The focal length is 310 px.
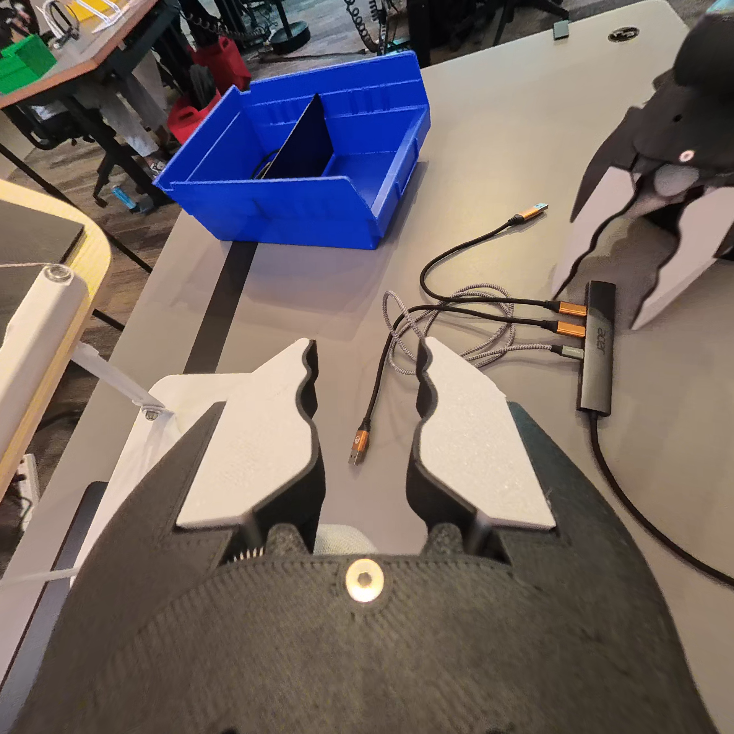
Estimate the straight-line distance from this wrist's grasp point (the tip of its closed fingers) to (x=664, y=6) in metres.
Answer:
0.694

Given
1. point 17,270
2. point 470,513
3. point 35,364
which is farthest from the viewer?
point 17,270

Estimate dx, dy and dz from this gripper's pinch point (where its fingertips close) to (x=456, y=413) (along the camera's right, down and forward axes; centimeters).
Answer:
(2.5, 2.4, -5.6)

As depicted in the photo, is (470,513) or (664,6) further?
(664,6)

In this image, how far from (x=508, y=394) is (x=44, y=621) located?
46.8 cm

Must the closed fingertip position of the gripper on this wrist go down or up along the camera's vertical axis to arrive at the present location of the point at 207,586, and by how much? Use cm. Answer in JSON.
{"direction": "down", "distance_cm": 4.5}

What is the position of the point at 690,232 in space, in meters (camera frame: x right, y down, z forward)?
(0.217, -0.090, 0.207)

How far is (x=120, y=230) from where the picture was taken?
216.3 centimetres

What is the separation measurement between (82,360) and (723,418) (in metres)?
0.469

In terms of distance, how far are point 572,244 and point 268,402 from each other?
278mm

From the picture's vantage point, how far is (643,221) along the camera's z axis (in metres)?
0.295

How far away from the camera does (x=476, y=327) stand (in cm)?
29.5

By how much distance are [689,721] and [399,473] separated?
22.2 centimetres

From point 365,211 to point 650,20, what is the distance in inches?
20.11

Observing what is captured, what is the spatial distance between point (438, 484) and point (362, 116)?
20.04 inches

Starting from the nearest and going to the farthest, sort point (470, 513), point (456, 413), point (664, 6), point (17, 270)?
point (470, 513) < point (456, 413) < point (17, 270) < point (664, 6)

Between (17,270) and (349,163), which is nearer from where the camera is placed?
(17,270)

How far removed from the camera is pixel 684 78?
138 millimetres

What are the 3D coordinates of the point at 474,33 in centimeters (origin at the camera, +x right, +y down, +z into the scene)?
(70.2, -218.6, 201.6)

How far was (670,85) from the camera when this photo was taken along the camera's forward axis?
18.7cm

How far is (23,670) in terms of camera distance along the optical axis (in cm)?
26.9

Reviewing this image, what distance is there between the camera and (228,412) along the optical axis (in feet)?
0.285

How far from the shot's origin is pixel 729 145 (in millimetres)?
180

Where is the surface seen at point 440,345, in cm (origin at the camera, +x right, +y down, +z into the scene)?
(2.8, -0.8, 11.8)

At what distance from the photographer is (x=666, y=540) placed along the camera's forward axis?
192 mm

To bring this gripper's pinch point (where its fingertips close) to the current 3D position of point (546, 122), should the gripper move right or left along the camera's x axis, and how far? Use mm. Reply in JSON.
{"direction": "right", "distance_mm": 227}

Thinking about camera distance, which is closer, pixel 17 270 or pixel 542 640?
pixel 542 640
